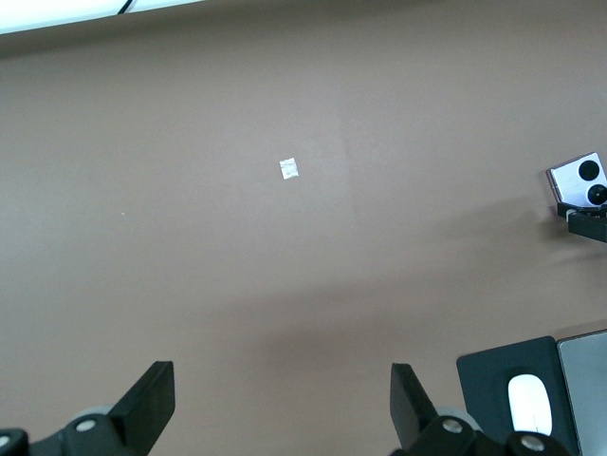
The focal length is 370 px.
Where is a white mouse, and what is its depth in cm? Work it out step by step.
Pixel: (527, 396)
Endpoints: (511, 408), (549, 402)
Apparent size = sqrt((549 - 511)^2 + (408 - 402)^2) = 38 px
Real size ≈ 6.1 cm
Distance from the camera = focal length * real size / apparent size = 370 * 6.1 / 38 = 59.4 cm
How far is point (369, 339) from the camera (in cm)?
59.5
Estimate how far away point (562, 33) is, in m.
0.562
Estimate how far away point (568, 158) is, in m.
0.573
